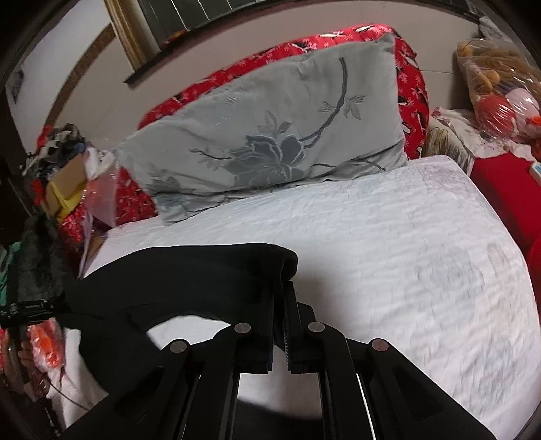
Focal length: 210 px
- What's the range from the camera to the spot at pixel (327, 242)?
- 11.6 inches.
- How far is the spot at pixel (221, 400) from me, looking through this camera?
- 1.7 inches.
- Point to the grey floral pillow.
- (270, 135)
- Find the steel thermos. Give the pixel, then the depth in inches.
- Not in frame.
